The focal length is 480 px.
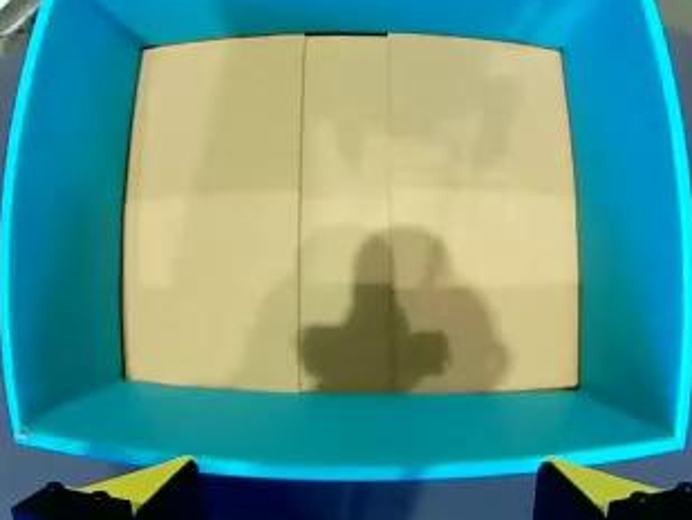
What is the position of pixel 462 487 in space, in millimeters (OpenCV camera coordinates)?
(89, 176, 330)

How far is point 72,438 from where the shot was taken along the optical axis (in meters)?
0.210

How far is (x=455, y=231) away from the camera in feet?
1.105

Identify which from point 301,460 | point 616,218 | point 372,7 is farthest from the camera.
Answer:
point 372,7

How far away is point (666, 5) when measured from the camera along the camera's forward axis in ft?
4.039

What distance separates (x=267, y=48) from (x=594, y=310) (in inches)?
12.62

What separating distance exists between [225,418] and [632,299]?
0.844 ft

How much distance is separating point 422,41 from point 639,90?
17.8cm

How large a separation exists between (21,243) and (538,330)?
35.1 centimetres

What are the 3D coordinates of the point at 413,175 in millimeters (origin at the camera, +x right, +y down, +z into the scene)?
(49, -62, 341)

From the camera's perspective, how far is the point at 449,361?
33.0 cm

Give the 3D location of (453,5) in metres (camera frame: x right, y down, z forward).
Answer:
(0.076, -0.187, 0.305)

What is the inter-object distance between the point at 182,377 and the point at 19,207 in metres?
0.179

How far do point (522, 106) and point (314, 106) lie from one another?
16.2cm

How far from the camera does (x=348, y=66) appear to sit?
13.73 inches

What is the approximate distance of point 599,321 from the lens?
0.295 meters

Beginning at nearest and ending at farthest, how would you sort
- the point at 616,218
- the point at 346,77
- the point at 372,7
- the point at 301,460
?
the point at 301,460
the point at 616,218
the point at 372,7
the point at 346,77

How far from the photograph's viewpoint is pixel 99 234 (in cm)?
31.7

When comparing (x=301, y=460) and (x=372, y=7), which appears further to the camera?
(x=372, y=7)

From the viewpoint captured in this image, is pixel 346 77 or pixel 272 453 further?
pixel 346 77

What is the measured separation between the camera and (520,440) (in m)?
0.220

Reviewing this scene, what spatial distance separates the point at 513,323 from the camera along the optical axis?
33.0cm
